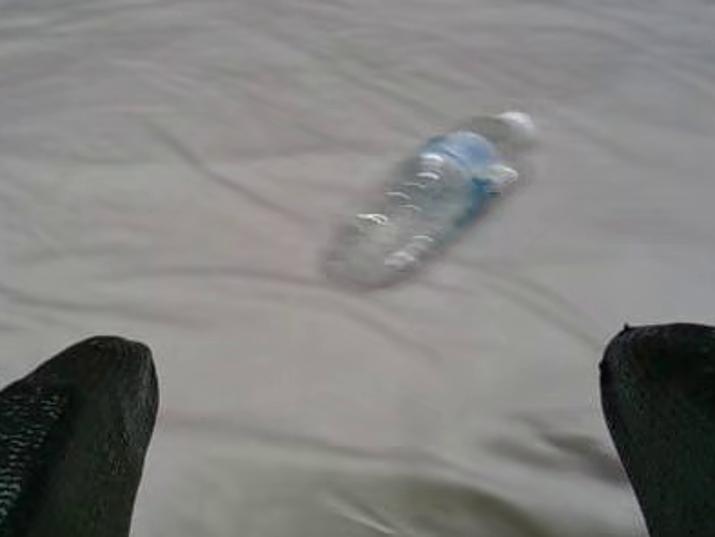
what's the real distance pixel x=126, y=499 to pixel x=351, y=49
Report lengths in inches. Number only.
25.7
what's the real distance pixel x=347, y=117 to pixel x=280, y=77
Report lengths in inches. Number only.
3.7
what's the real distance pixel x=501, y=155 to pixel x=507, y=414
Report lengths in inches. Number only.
9.0
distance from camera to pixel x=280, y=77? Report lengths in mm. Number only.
656
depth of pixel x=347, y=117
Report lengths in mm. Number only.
600
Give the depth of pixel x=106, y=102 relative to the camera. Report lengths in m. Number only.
0.633
